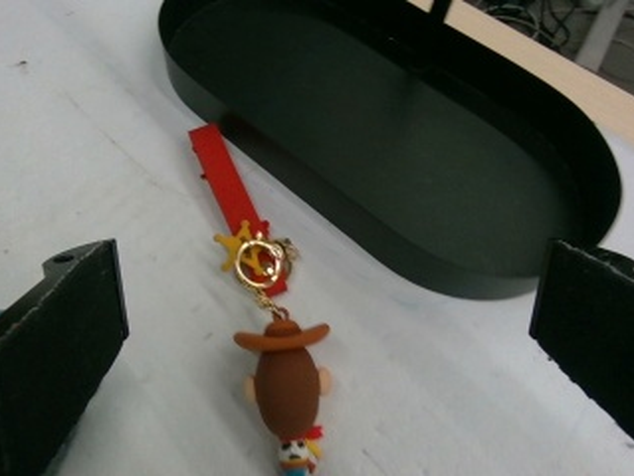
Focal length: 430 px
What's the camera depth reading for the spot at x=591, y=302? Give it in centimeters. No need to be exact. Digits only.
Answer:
8
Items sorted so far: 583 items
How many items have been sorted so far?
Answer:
So far, 583 items have been sorted.
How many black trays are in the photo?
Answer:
Just one
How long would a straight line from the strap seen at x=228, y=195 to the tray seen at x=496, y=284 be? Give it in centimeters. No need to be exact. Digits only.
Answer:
14
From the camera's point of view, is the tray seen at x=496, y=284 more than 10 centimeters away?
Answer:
yes
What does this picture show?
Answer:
A keychain with a figure in a brown cowboy hat and a red strap lies on a white surface beside a black oval tray, between the dark jaws of a gripper.
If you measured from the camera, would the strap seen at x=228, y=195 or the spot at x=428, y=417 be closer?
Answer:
spot at x=428, y=417
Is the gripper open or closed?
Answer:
It is open
